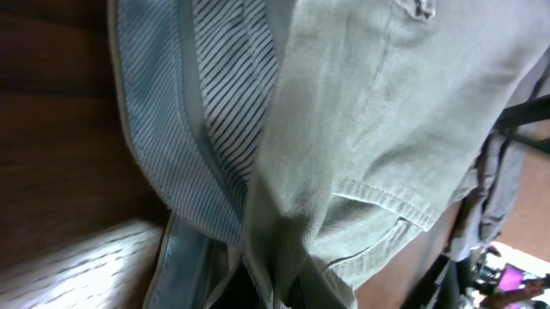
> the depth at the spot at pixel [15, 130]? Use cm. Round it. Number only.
6
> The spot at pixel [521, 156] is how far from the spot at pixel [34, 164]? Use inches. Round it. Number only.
32
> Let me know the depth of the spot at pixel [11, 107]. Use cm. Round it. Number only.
6
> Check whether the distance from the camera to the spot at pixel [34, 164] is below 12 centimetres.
Yes.
